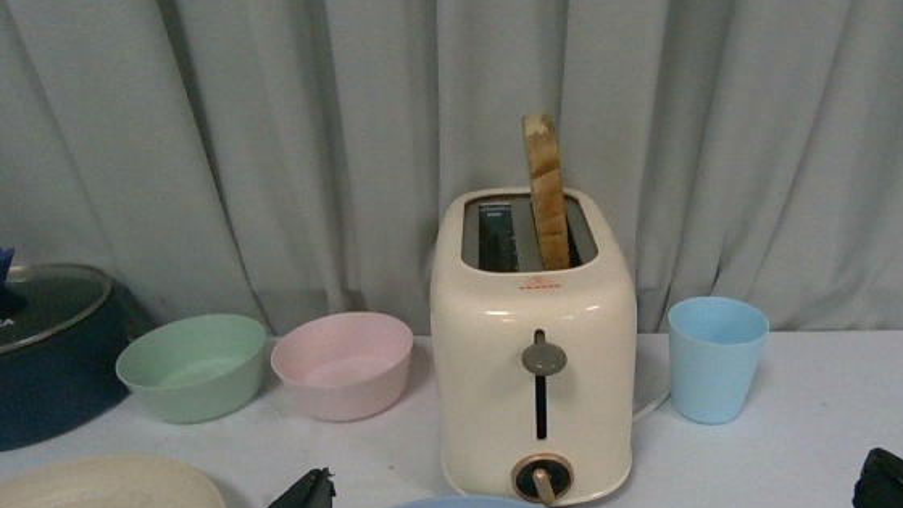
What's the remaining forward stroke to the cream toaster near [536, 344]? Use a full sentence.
The along-axis distance from the fingertips to the cream toaster near [536, 344] works out to 22.8 centimetres.

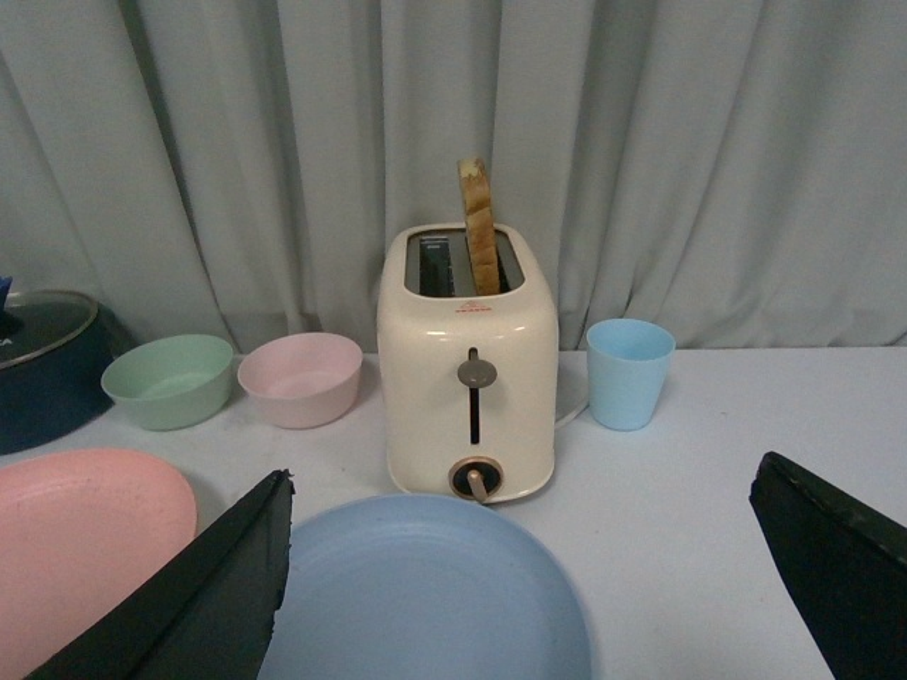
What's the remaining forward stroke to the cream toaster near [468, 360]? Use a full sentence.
The along-axis distance from the fingertips to the cream toaster near [468, 360] works out to 22.9 centimetres.

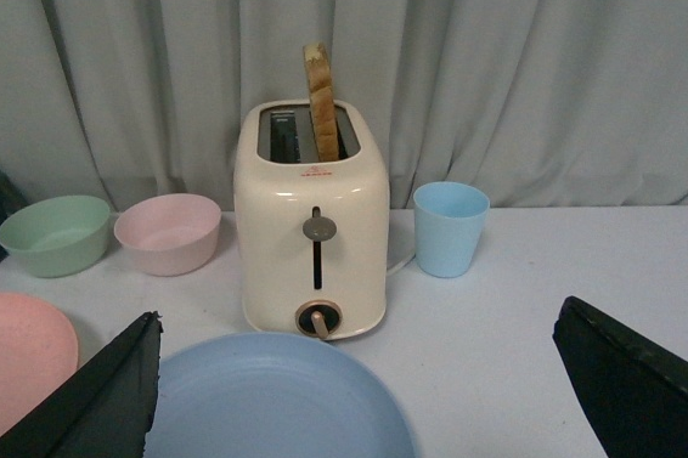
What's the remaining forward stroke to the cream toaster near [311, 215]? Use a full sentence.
The along-axis distance from the fingertips to the cream toaster near [311, 215] works out to 23.6 centimetres.

